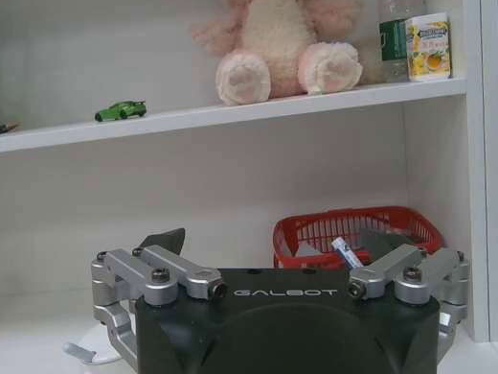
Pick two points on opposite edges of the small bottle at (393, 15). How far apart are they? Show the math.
Real span ≈ 4.7 cm
Opposite edges: (379, 15), (415, 15)
Span in pixels = 415 − 379 = 36 px
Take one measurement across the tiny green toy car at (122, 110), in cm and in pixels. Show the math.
Real span ≈ 7.4 cm
Opposite edges: (96, 114), (145, 107)
Span in pixels = √((145 − 96)² + (114 − 107)²) = 49 px
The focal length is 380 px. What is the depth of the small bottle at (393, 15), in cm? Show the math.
Depth = focal length × real span ÷ span in pixels = 380 × 4.7 ÷ 36 = 49.6 cm
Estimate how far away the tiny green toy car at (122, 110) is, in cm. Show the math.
Depth = focal length × real span ÷ span in pixels = 380 × 7.4 ÷ 49 = 57.4 cm
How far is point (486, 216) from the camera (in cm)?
46.3
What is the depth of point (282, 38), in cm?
52.7
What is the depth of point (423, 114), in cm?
57.7
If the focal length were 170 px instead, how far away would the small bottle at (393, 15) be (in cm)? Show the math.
Depth = focal length × real span ÷ span in pixels = 170 × 4.7 ÷ 36 = 22.2 cm
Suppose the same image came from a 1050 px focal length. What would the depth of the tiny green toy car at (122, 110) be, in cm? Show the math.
Depth = focal length × real span ÷ span in pixels = 1050 × 7.4 ÷ 49 = 158.6 cm
